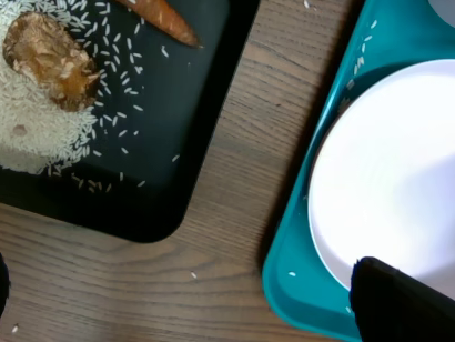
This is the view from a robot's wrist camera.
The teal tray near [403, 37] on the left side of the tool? No.
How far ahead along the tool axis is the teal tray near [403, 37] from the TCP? Approx. 196 mm.
